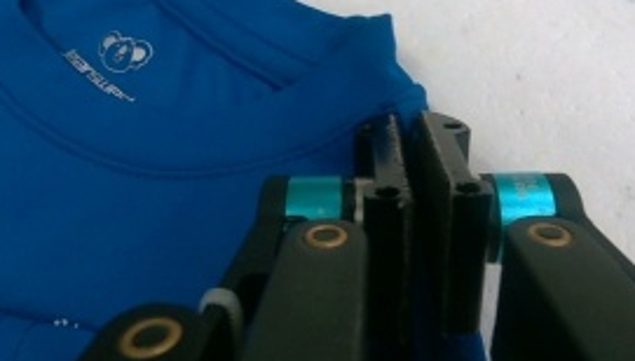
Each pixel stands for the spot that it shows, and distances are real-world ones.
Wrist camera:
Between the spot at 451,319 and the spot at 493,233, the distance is 1.6 centimetres.
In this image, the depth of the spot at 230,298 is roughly 6.7 centimetres.
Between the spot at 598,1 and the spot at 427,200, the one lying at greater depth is the spot at 598,1.
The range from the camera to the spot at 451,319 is 8.4 centimetres.
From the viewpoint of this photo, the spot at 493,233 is 8.0 centimetres away.
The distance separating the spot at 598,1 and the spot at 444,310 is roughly 9.4 centimetres.
